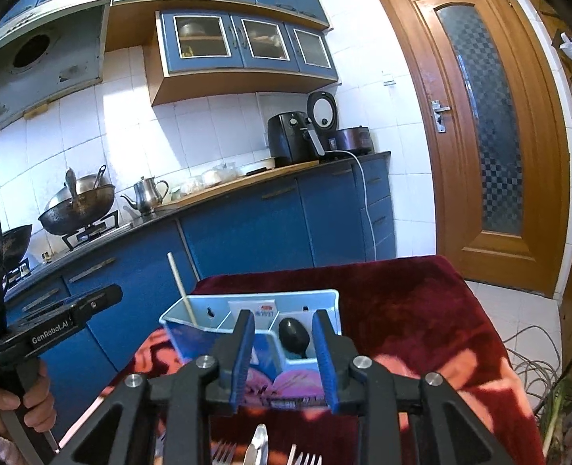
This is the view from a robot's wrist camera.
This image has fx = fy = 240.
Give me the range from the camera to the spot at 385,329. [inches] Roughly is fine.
About 12 in.

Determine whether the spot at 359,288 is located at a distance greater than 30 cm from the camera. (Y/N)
Y

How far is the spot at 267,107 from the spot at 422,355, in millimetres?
approx 1502 mm

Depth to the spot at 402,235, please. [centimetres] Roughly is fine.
146 cm from the camera.

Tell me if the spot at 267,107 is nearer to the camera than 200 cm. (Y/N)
Y

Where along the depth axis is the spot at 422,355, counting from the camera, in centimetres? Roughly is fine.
The camera is 23 cm from the spot at 422,355.

